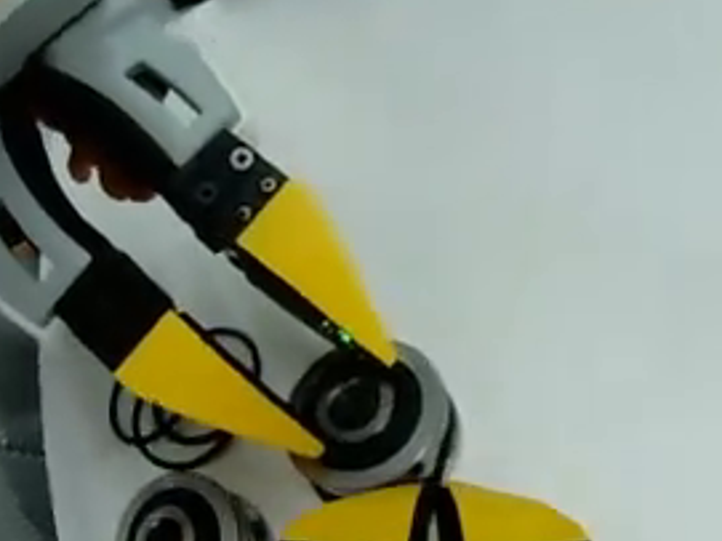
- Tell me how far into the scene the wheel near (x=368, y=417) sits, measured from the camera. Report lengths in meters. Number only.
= 0.129
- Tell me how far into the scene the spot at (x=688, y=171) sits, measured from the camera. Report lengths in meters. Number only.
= 0.163
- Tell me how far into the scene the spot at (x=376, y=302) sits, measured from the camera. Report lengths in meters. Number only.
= 0.178
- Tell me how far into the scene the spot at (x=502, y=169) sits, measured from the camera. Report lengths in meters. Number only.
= 0.197
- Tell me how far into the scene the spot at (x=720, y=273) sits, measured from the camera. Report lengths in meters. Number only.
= 0.137
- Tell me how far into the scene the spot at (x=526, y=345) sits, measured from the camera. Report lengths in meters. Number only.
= 0.149
